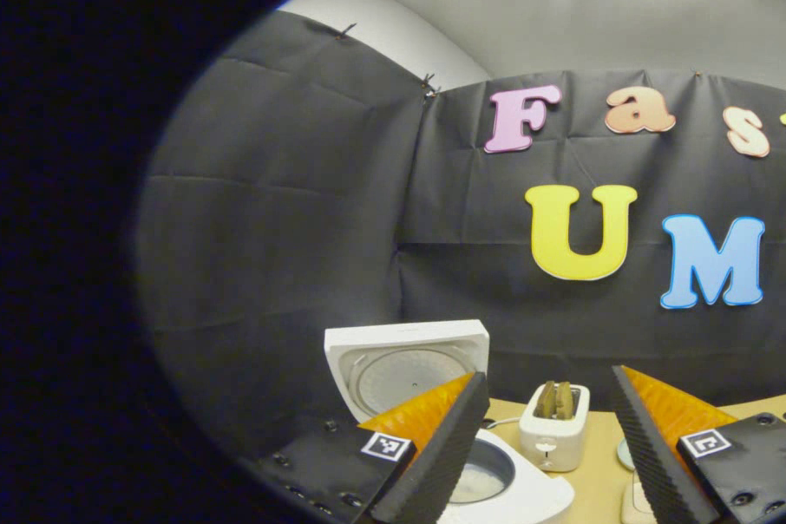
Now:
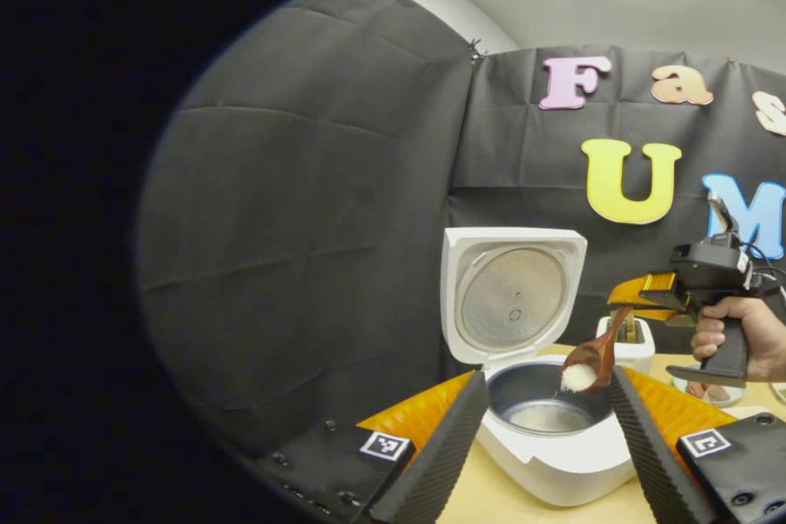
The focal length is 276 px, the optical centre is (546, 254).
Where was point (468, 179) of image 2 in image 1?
[415, 234]
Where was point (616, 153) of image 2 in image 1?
[562, 201]
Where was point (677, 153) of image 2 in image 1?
[631, 194]
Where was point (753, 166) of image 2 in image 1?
[724, 198]
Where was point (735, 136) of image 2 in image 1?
[702, 165]
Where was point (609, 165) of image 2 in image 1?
[555, 215]
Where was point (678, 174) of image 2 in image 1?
[636, 218]
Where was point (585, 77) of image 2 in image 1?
[532, 112]
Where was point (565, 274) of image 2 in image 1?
[466, 365]
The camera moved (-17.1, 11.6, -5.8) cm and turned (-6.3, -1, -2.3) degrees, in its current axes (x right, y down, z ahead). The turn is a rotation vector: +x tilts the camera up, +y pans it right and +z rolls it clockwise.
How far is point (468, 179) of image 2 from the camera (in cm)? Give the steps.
Match in image 1: (415, 234)
Lens distortion: too large to triangulate
Depth ≈ 102.7 cm
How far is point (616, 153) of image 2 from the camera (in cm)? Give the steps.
Match in image 1: (562, 201)
Lens distortion: too large to triangulate
Depth ≈ 91.1 cm
